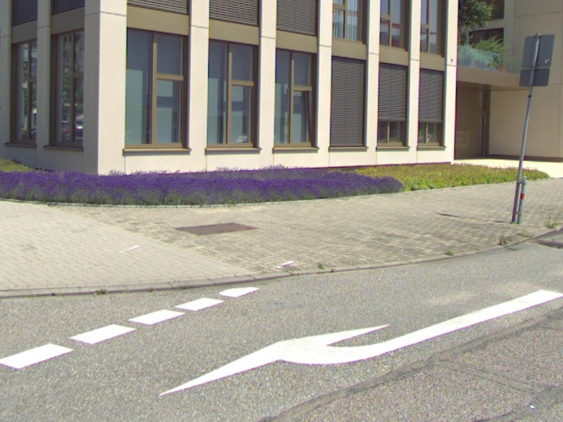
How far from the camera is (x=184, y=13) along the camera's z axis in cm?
1653

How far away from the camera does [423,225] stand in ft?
39.0

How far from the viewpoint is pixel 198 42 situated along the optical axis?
16800 millimetres

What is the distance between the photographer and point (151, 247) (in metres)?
8.50

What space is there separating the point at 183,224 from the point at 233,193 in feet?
9.40

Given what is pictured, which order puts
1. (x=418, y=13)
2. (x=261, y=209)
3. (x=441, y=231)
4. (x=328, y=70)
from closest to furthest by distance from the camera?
(x=441, y=231), (x=261, y=209), (x=328, y=70), (x=418, y=13)

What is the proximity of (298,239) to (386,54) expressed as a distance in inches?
598

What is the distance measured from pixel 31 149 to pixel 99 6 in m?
5.07

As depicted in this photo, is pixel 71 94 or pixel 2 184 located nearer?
pixel 2 184

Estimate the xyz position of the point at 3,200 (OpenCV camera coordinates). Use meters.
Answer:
(-5.34, -0.16, 11.66)

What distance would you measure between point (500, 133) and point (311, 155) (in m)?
21.2

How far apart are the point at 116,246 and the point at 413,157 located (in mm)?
18215

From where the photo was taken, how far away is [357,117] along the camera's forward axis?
22502 mm

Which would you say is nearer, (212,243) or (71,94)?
(212,243)

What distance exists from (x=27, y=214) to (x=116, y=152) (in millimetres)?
5087

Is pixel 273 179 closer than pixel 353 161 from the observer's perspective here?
Yes

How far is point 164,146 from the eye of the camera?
16.6 m

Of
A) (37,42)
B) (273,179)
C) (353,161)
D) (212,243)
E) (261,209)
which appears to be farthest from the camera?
(353,161)

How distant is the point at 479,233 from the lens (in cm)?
1134

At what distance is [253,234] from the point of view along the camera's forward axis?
9717 mm

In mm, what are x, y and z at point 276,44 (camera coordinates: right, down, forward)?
(-175, -4849, 18937)

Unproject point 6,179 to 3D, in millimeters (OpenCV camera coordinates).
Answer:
(-5444, -563, 11974)

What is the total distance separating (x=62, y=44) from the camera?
1674cm
